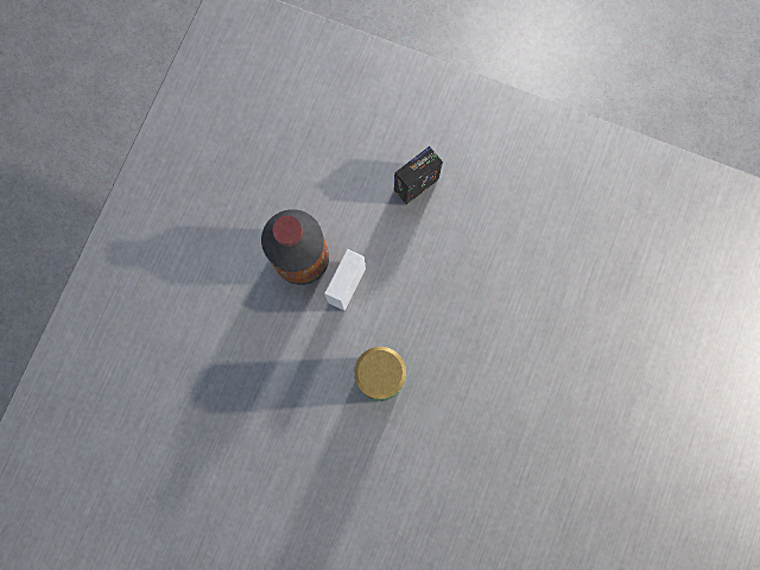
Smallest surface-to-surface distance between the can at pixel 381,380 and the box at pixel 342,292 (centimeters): 7
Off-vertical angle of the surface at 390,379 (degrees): 90
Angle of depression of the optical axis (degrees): 80
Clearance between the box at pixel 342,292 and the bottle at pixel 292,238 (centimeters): 2
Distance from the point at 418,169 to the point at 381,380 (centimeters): 26
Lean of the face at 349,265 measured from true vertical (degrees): 89
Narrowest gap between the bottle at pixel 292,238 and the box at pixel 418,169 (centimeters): 11
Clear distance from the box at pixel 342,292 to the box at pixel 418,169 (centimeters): 10
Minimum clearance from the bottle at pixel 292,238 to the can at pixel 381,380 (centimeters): 12
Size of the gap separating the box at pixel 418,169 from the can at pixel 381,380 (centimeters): 19
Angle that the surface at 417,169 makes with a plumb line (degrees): 90
